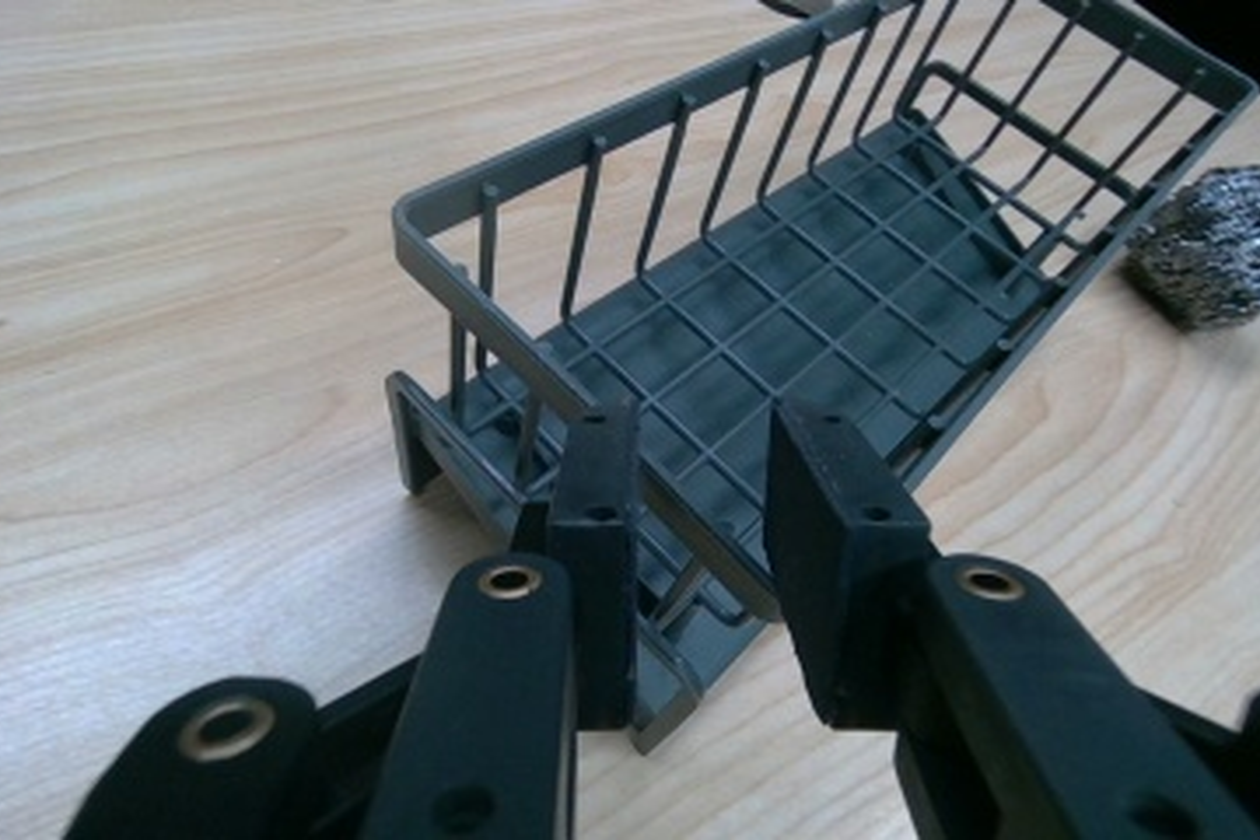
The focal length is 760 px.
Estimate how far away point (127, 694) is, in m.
0.171
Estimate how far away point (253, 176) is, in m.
0.261
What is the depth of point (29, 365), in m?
0.209
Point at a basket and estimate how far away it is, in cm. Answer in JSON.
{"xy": [824, 225], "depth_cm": 27.2}
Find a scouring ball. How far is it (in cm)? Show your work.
Location: (1219, 267)
Edges: (1211, 169), (1225, 323)
Span in the image = sqrt((1225 - 1211)**2 + (323 - 169)**2) = 155 px
Physical span ~ 5.9 cm
Distance from the camera = focal length * physical span / span in the image = 760 * 5.9 / 155 = 28.9 cm
